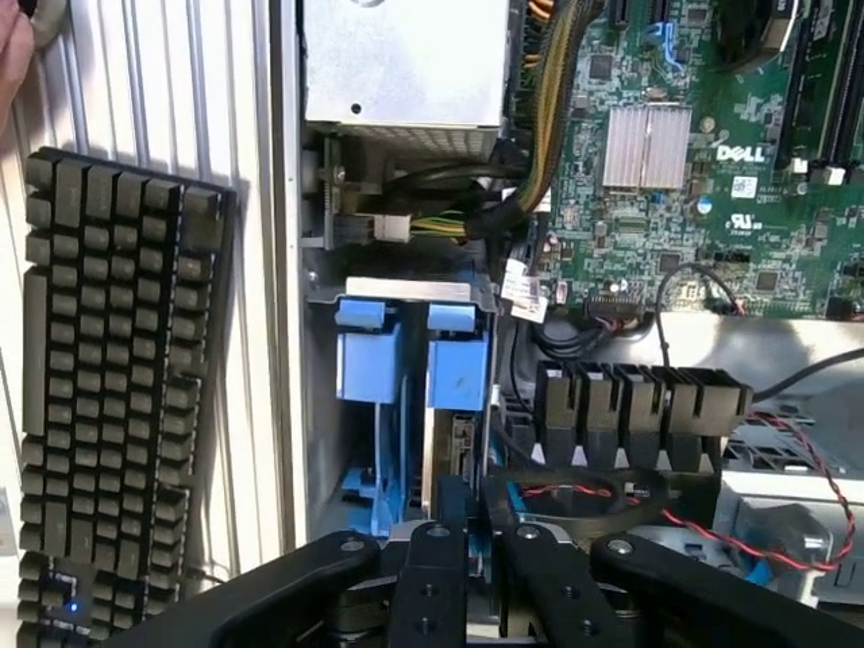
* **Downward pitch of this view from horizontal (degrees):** 75 degrees
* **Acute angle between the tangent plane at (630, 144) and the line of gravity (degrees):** 80 degrees
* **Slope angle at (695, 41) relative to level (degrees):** 3 degrees
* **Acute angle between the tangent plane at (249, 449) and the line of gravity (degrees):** 90 degrees
